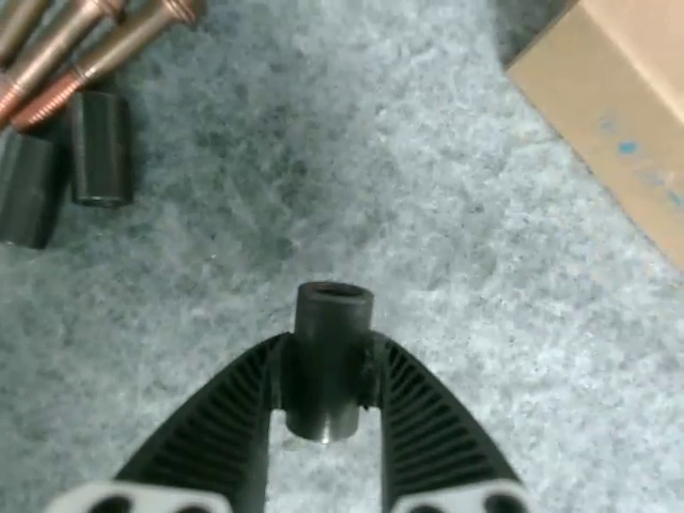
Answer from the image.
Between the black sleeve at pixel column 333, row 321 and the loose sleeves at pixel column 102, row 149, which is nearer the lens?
The black sleeve
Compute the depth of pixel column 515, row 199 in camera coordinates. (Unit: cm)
About 18.0 centimeters
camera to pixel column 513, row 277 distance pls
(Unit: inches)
About 7.0 inches
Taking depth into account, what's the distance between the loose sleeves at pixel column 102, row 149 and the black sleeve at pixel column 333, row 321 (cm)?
About 10.0 centimeters
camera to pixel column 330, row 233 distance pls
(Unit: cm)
About 17.1 centimeters
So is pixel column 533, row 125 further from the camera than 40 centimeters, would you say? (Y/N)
N
